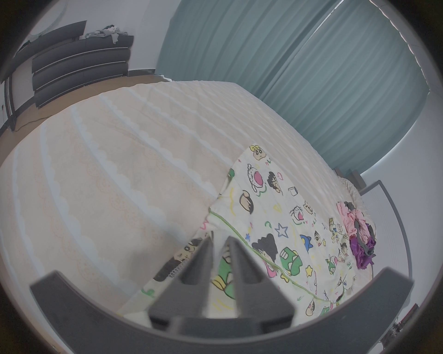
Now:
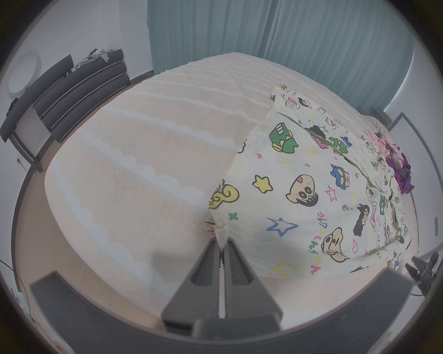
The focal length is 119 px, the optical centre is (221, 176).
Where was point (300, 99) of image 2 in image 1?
[271, 174]
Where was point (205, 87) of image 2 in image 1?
[145, 135]
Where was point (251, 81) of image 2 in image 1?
[219, 134]
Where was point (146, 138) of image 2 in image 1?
[41, 221]
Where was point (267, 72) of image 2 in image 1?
[252, 119]
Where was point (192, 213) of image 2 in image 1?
moved
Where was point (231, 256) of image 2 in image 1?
on the gripper
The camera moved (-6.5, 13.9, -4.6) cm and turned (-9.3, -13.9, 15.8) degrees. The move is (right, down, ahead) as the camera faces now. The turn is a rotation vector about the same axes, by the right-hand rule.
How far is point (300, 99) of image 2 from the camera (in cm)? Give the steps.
Same point in image 1: (271, 174)
Lens distortion: too large to triangulate
Depth by eye: about 26.5 cm
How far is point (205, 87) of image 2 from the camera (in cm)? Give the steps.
Same point in image 1: (145, 135)
Lens distortion: too large to triangulate
Depth by eye: about 23.5 cm
